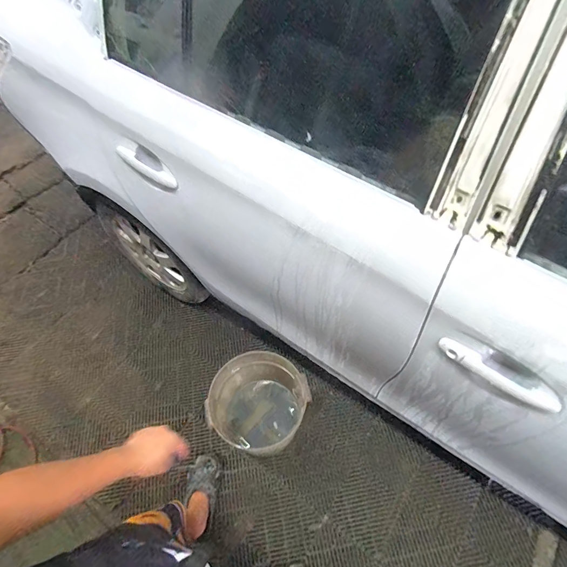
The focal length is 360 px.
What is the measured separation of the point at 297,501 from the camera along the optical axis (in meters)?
1.225

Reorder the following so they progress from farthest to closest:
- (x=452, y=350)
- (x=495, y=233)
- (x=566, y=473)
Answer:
(x=566, y=473) → (x=452, y=350) → (x=495, y=233)

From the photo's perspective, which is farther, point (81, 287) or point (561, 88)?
point (81, 287)

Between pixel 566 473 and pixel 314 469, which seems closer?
pixel 566 473

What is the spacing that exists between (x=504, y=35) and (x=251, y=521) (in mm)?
1371

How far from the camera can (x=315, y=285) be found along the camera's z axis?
0.801 metres

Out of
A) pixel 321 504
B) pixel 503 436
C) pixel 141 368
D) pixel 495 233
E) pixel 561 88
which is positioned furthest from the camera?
pixel 141 368

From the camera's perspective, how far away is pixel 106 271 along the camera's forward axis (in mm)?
1719

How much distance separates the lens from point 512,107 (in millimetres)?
470

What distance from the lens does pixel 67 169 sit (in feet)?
4.125

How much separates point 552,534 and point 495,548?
0.183m

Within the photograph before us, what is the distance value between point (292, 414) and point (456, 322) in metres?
0.843

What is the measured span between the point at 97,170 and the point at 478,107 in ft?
4.089

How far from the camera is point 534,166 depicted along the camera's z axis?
487mm

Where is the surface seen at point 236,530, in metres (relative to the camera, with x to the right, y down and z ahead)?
(-0.153, 0.796, 1.150)

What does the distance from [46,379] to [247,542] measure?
1.004 meters

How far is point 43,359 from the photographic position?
1.501 meters

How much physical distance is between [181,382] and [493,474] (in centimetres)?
113.0

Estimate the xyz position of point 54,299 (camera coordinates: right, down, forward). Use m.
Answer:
(-1.081, 0.075, 1.680)

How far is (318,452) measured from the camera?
1309 mm

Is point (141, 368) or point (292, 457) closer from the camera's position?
point (292, 457)

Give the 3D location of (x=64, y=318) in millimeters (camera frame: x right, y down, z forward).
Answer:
(-995, 158, 1618)

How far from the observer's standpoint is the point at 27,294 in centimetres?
167.3
